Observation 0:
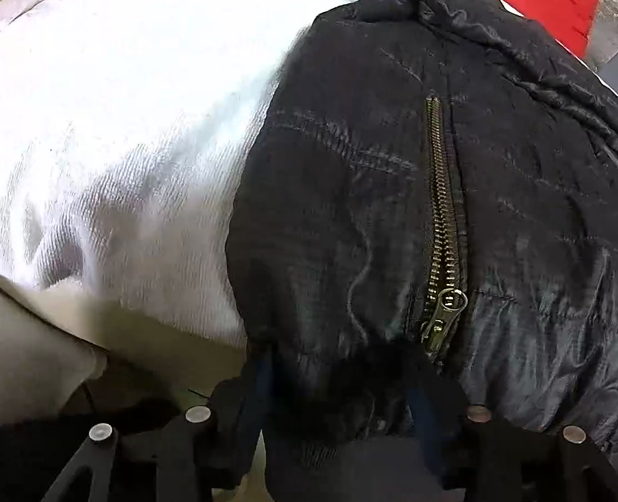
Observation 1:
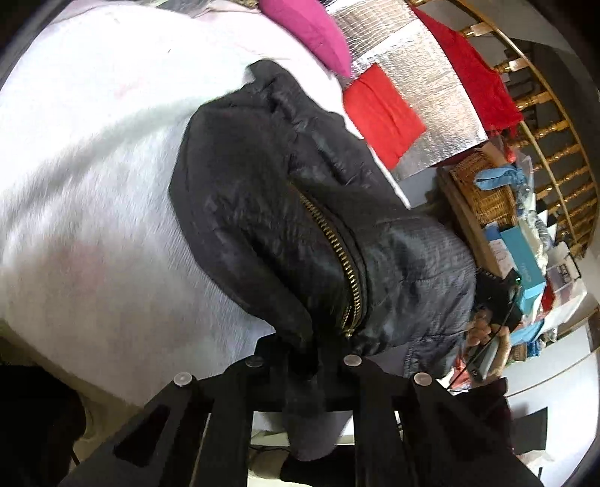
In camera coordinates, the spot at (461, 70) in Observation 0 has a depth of 7 inches.
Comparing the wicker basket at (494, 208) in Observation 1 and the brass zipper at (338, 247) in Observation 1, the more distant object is the wicker basket.
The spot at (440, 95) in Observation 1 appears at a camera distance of 29 inches.
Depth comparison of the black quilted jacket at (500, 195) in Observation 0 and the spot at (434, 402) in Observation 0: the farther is the black quilted jacket at (500, 195) in Observation 0.
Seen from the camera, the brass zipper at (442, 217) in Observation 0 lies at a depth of 4 inches.
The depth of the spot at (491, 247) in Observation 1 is 27 inches.
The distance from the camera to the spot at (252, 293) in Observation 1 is 4 inches.
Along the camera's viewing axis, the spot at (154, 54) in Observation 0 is 6 inches out.
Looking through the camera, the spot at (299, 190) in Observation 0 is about 4 inches away.
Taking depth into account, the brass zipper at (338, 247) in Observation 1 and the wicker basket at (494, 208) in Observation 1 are 41 inches apart.
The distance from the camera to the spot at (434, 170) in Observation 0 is 5 inches.
